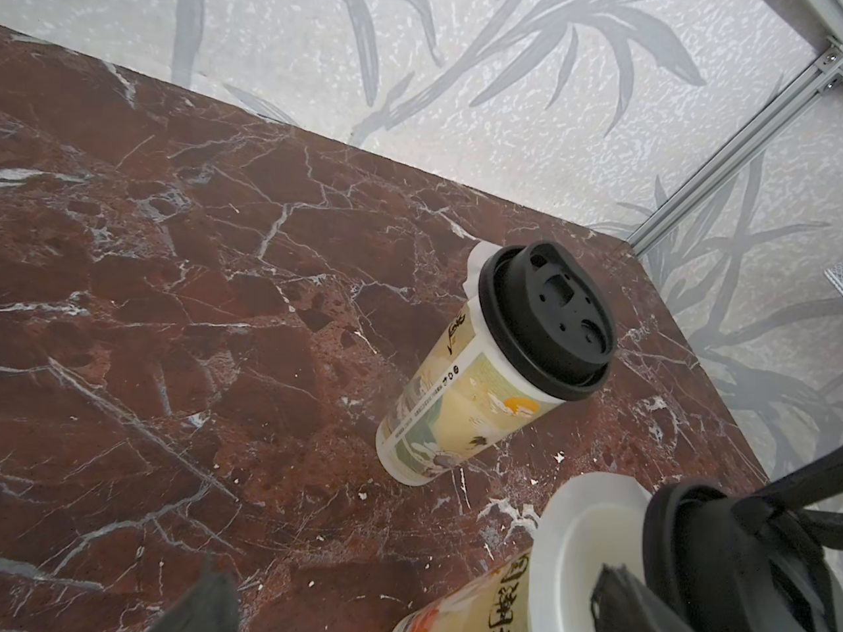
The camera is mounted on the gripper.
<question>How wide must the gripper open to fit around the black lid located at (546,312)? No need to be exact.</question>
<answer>approximately 9 cm</answer>
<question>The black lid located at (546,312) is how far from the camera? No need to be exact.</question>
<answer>approximately 22 cm</answer>
